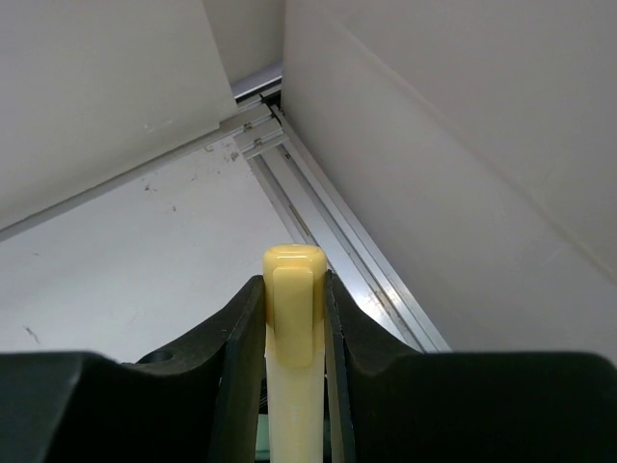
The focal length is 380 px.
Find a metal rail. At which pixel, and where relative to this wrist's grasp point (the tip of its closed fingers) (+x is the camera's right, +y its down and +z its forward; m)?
(318,207), offset (0.014, -0.048, 0.265)

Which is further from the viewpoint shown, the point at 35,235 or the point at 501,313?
the point at 35,235

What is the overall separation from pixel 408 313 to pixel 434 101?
19.4cm

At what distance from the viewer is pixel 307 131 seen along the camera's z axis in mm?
452

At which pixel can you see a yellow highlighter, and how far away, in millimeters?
(293, 338), 132 millimeters

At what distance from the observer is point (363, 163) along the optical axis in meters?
0.370

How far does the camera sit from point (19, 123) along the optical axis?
34.2 cm

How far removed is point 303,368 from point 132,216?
13.05 inches

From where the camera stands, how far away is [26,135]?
352 mm

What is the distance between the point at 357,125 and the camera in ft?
1.168

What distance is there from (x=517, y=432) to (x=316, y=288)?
3.95 inches

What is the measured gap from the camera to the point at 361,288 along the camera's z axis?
369 millimetres

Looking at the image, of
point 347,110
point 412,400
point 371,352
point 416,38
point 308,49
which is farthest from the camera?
point 308,49

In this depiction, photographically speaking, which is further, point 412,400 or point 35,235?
point 35,235

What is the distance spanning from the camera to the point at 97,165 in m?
0.418

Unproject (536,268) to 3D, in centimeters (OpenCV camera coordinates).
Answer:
(13.9, 2.1, 23.2)

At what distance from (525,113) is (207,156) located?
1.084ft

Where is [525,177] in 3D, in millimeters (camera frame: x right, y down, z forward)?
(121, -32, 212)

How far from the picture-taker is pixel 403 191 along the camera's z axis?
32.8cm
